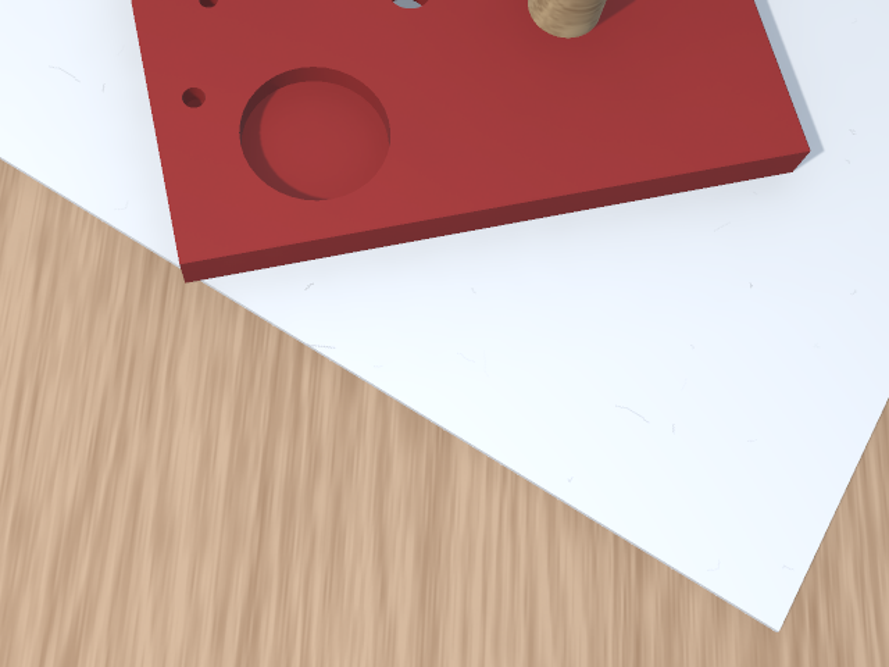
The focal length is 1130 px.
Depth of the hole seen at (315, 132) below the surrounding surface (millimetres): 7 mm
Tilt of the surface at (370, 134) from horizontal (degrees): 0°
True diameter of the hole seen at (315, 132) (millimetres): 39 mm
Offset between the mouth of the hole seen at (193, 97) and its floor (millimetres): 6 mm
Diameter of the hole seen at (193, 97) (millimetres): 6 mm
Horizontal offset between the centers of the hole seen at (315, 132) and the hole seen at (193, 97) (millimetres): 32 mm
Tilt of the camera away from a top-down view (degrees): 20°
